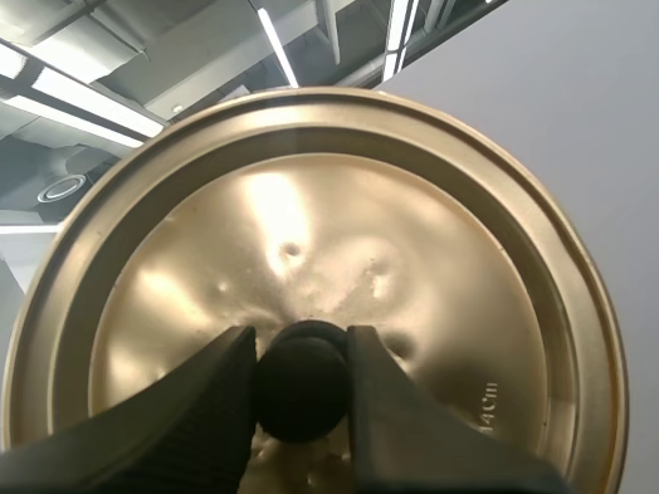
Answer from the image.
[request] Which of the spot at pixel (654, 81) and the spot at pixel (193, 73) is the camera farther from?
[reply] The spot at pixel (193, 73).
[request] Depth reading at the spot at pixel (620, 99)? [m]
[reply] About 0.408 meters.
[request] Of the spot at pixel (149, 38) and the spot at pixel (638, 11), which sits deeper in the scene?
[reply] The spot at pixel (149, 38).
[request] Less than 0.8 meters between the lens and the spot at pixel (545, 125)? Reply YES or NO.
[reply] YES.
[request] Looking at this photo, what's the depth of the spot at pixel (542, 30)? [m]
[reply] About 0.446 meters.
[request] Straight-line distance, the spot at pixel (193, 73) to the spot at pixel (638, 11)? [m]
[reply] About 2.676 meters.
